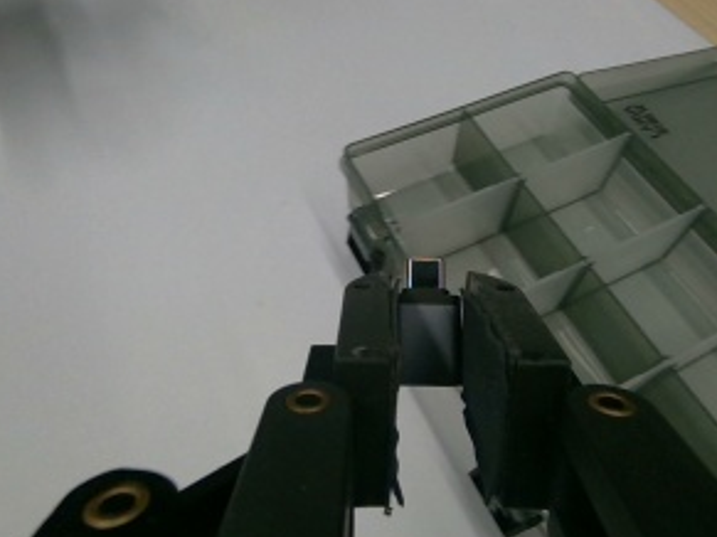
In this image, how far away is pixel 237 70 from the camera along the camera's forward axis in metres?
0.338

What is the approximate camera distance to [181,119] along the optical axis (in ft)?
1.040

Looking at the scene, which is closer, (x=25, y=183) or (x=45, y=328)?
(x=45, y=328)

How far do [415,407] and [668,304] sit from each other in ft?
0.428

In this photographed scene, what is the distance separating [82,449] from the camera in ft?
0.723

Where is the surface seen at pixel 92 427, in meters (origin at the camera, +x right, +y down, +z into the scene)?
(-0.111, 0.066, 0.225)

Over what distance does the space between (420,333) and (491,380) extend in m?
0.021

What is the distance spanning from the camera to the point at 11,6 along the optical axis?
376mm

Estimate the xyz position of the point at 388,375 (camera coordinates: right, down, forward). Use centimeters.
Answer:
(0.4, 1.5, 7.5)

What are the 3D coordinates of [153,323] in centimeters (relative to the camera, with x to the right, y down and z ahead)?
(-9.4, 2.6, 24.9)

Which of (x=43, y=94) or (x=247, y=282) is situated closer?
(x=247, y=282)

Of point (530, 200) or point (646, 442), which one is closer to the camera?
point (646, 442)

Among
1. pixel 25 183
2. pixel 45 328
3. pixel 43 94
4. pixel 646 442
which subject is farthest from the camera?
pixel 43 94

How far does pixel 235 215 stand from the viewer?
279 millimetres

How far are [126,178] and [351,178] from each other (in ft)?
0.438

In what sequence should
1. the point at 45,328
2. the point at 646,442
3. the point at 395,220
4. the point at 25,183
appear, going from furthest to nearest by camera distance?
1. the point at 25,183
2. the point at 45,328
3. the point at 395,220
4. the point at 646,442

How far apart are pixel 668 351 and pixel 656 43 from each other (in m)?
0.220

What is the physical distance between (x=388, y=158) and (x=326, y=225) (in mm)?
46

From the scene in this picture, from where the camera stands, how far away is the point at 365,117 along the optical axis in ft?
1.030

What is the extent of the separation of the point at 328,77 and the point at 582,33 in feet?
0.562

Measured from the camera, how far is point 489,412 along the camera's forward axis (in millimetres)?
80

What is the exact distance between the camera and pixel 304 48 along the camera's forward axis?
34.8 cm

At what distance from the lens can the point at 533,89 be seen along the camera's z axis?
265 mm
